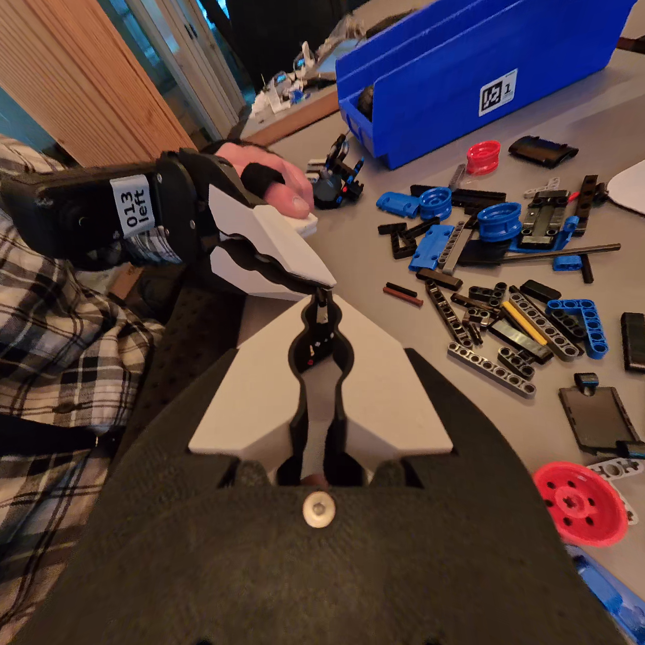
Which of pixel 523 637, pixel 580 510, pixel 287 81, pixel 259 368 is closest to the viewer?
pixel 523 637

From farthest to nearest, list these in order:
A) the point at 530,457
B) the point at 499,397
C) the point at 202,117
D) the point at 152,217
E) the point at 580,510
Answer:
the point at 202,117
the point at 152,217
the point at 499,397
the point at 530,457
the point at 580,510

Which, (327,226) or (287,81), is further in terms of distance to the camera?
(287,81)

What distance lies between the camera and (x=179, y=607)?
3.9 cm

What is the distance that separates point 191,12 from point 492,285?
20.419 ft

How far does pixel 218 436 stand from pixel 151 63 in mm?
5524

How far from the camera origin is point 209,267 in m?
0.210

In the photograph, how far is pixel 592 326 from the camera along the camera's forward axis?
0.547 feet

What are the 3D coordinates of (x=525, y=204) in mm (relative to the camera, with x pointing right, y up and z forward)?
(185, 108, 247)

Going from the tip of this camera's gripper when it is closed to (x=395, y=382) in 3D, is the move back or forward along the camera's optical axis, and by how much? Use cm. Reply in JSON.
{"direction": "back", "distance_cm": 7.1}

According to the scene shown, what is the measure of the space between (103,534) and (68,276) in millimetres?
322

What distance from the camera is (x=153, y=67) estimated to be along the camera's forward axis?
367.3 centimetres

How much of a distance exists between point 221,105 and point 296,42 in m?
4.324

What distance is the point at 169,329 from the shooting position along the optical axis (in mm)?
312

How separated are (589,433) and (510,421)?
3.4 cm

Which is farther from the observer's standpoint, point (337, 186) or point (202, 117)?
point (202, 117)

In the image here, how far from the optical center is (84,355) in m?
0.264

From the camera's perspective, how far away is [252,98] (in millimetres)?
4964

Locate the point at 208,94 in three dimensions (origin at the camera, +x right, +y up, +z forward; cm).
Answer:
(-163.9, 328.5, 390.0)

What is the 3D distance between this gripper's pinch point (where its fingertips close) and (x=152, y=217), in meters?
0.160

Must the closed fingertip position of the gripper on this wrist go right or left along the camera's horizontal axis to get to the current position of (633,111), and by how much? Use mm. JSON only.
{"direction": "right", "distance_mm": 301}

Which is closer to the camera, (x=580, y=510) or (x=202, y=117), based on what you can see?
(x=580, y=510)

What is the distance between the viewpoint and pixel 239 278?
191 millimetres

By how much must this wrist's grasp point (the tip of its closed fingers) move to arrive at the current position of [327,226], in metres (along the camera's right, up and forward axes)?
(0.006, 0.108, 0.197)

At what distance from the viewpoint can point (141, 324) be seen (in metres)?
0.332

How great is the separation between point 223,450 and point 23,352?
0.913 feet

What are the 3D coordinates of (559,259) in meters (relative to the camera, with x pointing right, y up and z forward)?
(0.172, 0.046, 0.197)
